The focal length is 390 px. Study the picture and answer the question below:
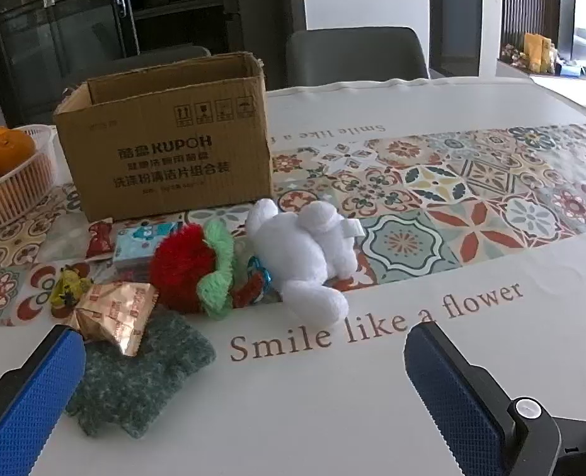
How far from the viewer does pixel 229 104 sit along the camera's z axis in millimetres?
369

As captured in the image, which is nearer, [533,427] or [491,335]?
[533,427]

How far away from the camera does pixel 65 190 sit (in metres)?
0.507

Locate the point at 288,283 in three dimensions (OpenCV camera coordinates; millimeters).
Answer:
(-3, 36, 309)

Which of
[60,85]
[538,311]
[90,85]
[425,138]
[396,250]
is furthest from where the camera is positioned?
[60,85]

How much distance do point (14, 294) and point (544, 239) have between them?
0.593 meters

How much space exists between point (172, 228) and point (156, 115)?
0.117 meters

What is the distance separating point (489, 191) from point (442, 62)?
11.072 ft

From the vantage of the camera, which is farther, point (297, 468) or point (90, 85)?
point (90, 85)

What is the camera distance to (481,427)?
0.229 ft

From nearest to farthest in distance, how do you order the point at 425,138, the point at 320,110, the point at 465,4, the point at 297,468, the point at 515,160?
the point at 297,468
the point at 515,160
the point at 425,138
the point at 320,110
the point at 465,4

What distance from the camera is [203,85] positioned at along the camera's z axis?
1.152 ft

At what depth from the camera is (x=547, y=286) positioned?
1.064 ft

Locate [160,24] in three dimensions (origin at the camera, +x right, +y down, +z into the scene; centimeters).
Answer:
(-76.5, -128.0, 197.0)

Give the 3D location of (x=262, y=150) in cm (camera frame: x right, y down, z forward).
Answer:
(-3.2, -9.4, 40.8)

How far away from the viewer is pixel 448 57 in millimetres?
3085

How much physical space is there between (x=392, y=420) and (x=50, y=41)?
1.855 meters

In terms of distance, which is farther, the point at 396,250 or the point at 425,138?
the point at 425,138

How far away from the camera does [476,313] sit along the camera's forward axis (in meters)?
0.311

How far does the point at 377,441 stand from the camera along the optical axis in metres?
0.234

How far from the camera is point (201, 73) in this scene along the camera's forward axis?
1.554 ft

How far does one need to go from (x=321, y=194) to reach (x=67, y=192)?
0.369 m

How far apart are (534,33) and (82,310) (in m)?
3.339
